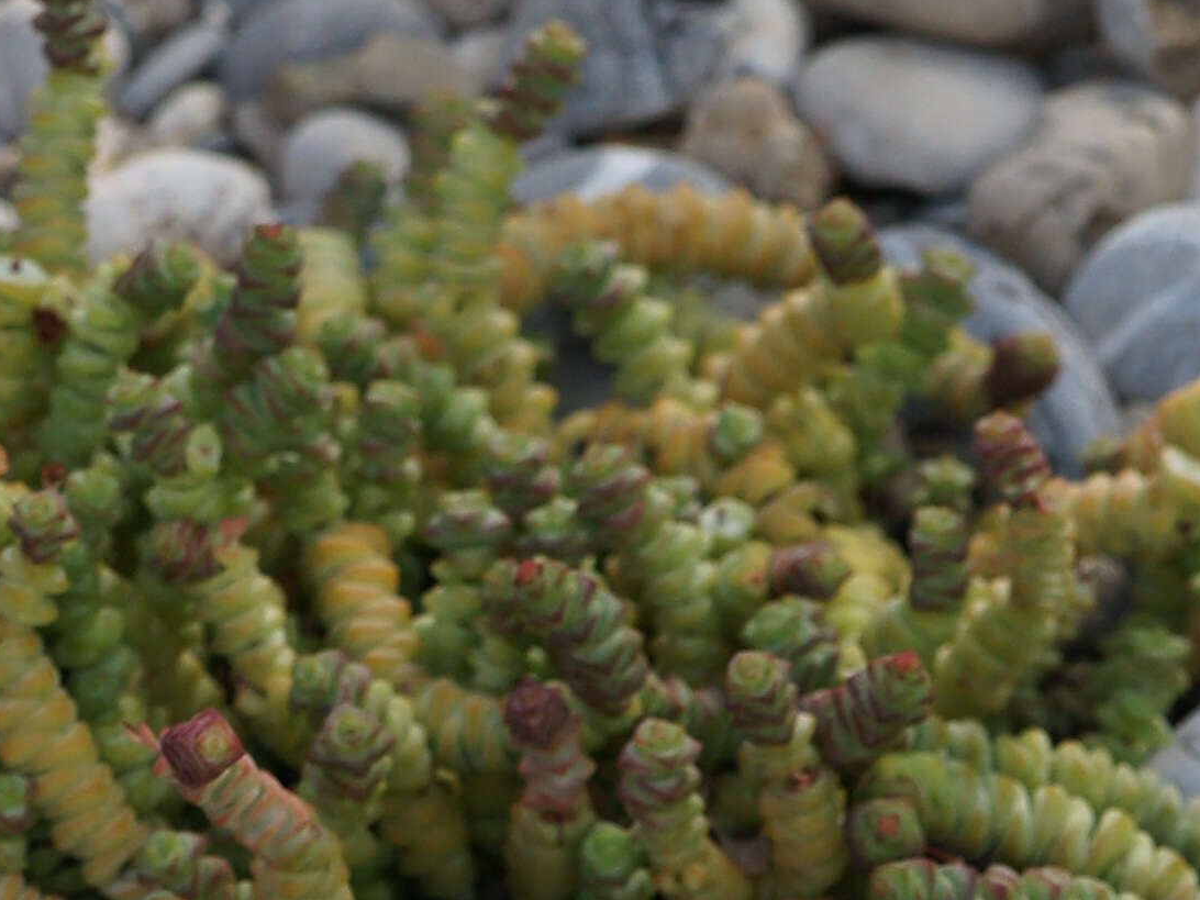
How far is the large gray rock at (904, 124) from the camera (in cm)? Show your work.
Edges: (793, 90), (1027, 130)
Actual span ≈ 30.9 cm
Apparent span = √((1027 - 793)² + (130 - 90)²) = 237 px
Focal length ≈ 2690 px
Distance = focal length · actual span / apparent span = 2690 · 30.9 / 237 = 350.7 cm
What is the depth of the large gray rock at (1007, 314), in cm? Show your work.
Edges: (884, 227), (1078, 470)
Actual span ≈ 36.4 cm
Apparent span = √((1078 - 884)² + (470 - 227)²) = 311 px
Distance = focal length · actual span / apparent span = 2690 · 36.4 / 311 = 314.8 cm
